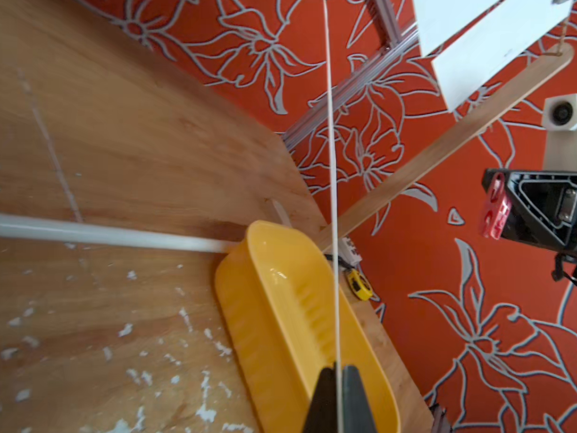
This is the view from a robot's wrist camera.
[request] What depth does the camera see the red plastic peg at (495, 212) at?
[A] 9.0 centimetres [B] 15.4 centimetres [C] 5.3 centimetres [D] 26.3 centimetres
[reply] D
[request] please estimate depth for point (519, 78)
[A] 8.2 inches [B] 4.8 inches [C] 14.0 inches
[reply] C
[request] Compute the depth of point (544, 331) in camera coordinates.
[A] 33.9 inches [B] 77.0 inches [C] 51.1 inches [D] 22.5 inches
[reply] D
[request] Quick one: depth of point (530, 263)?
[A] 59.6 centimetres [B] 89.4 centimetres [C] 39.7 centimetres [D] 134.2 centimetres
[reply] A
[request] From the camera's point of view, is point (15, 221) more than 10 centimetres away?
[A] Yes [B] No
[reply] A
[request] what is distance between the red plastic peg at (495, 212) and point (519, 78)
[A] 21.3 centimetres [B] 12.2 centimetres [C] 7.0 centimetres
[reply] A
